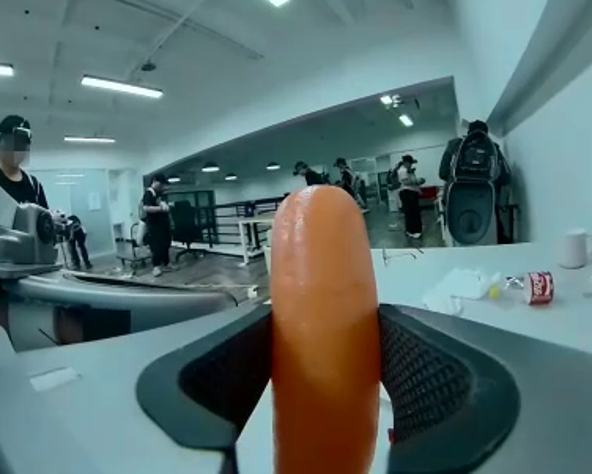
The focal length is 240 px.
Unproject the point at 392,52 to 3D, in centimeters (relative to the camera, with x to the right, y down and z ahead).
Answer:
(106.4, -203.8, 200.4)

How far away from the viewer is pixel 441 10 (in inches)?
60.74

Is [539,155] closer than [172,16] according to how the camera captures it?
Yes

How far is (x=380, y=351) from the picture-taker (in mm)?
100

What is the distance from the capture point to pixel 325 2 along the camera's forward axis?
1.81m

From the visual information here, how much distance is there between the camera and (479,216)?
1230mm

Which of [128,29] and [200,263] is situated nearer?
[128,29]

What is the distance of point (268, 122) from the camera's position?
3.18 meters

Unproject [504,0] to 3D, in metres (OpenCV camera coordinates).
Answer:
(0.863, -0.943, 0.446)

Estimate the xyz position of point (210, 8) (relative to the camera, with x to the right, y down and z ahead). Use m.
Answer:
(-1.083, -2.488, 1.876)

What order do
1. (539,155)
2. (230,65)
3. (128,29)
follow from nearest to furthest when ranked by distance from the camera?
(539,155) < (128,29) < (230,65)

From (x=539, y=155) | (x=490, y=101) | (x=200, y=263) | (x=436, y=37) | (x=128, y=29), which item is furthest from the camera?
(x=200, y=263)

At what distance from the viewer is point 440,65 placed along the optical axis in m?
1.77

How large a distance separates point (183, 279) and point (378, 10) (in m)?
4.38

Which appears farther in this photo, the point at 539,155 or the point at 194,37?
the point at 194,37

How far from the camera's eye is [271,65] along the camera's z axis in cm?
292.3

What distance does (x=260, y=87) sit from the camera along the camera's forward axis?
3120mm

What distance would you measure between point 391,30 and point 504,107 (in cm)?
176.3

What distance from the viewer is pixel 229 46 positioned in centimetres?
266.7

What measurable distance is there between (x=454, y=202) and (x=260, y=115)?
115.95 inches

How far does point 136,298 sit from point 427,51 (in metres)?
2.98

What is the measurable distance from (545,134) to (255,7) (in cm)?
305.8
